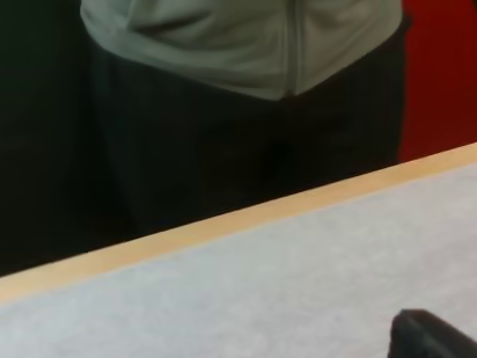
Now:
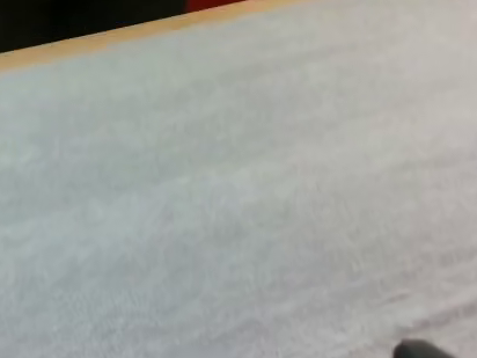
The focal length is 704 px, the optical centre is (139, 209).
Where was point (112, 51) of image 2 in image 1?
[336, 217]
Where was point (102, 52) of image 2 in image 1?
[325, 219]
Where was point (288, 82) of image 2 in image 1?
out of view
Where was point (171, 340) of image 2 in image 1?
out of view
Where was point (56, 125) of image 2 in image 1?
[286, 313]
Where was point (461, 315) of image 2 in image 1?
out of view
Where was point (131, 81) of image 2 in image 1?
[361, 257]
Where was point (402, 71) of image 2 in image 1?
out of view
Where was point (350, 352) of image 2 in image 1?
out of view
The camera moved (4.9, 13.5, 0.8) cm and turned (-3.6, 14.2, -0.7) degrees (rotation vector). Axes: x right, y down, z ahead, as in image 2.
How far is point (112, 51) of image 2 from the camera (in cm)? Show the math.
Match in image 1: (336, 217)
Lens distortion: small
Corrected for the turn = (336, 217) rotated by (3.6, -14.2, 0.7) degrees = (157, 174)
Parallax in y = 174 - 51 = 123 px
Pixels from centre = 174 - 209 = -35 px
Depth = (focal length * move down - pixels from centre * move ahead) / parallax = (704 * 13.5 - (-35) * 0.8) / 123 = (9504 - (-28)) / 123 = 9532 / 123 = 77.5 cm
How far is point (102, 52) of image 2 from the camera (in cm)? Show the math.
Match in image 1: (325, 219)
Lens distortion: small
Corrected for the turn = (325, 219) rotated by (3.6, -14.2, 0.7) degrees = (147, 176)
Parallax in y = 176 - 52 = 124 px
Pixels from centre = 176 - 209 = -33 px
Depth = (focal length * move down - pixels from centre * move ahead) / parallax = (704 * 13.5 - (-33) * 0.8) / 124 = (9504 - (-26.4)) / 124 = 9530.4 / 124 = 76.9 cm
